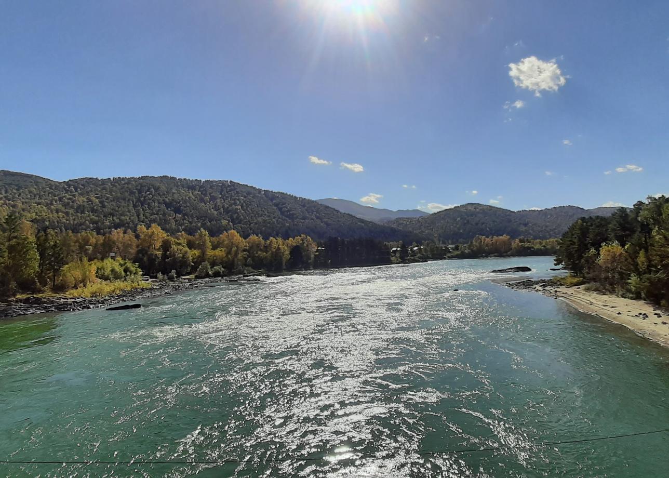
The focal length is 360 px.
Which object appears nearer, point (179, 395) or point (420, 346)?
point (179, 395)

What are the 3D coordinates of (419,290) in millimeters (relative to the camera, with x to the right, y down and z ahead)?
(13463, 8144, 56000)

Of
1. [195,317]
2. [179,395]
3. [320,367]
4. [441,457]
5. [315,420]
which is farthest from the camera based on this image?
[195,317]

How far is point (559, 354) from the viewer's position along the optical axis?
2241 cm

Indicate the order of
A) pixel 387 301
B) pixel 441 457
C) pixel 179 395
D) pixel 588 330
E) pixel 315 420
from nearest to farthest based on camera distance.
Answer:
pixel 441 457
pixel 315 420
pixel 179 395
pixel 588 330
pixel 387 301

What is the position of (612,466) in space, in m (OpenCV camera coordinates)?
(8.96, 7.32, 11.45)

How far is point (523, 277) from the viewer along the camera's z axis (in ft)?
249

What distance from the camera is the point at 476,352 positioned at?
22.9 metres

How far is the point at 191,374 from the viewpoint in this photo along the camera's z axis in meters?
20.0

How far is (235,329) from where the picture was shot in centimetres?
3127

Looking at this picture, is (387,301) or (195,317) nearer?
(195,317)

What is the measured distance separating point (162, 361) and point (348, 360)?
38.6ft

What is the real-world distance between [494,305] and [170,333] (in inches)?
1343

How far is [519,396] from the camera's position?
1648cm

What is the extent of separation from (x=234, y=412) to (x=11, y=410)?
1056 cm

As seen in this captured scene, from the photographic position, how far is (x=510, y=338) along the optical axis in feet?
86.3

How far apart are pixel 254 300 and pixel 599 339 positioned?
3863cm

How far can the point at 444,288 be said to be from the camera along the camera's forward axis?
58438 mm

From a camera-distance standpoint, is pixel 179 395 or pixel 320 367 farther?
pixel 320 367

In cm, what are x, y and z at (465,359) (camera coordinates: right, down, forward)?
(797, 733, 2167)

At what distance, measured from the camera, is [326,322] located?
32.9 meters

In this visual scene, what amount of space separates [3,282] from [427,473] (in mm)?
60289

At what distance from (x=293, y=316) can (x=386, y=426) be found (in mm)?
23768
